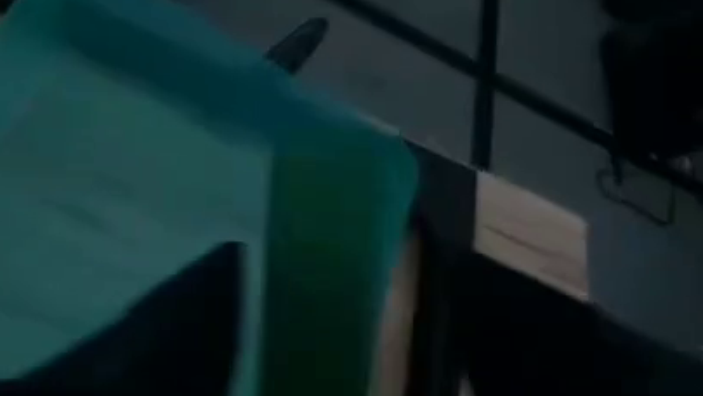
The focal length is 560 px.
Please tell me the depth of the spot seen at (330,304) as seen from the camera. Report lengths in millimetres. 273 mm
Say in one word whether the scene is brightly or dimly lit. Dim
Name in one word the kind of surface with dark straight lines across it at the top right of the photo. Floor
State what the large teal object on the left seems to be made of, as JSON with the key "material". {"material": "plastic"}
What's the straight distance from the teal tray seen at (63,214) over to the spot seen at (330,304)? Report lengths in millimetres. 131 mm
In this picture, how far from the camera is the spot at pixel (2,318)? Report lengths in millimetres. 218 mm
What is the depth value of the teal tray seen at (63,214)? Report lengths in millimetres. 243 mm
